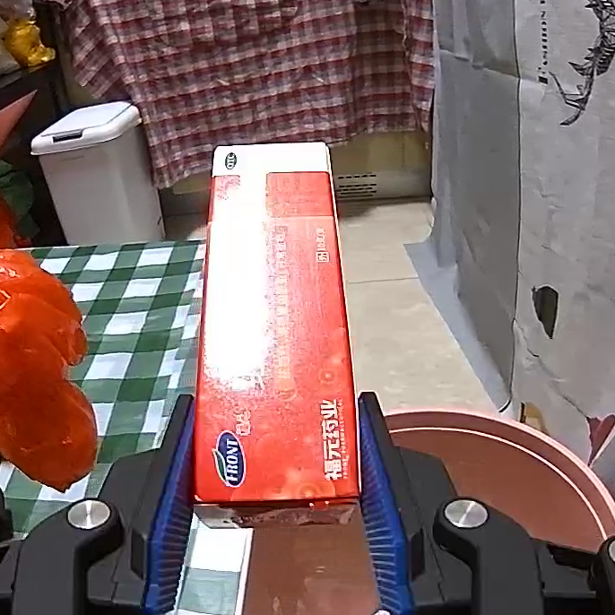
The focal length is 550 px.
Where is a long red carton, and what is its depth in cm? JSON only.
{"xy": [278, 449], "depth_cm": 10.6}
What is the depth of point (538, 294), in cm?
55.5
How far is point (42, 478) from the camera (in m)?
0.182
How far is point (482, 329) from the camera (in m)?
0.816
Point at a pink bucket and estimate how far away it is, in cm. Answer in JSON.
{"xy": [308, 583], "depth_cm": 41.1}
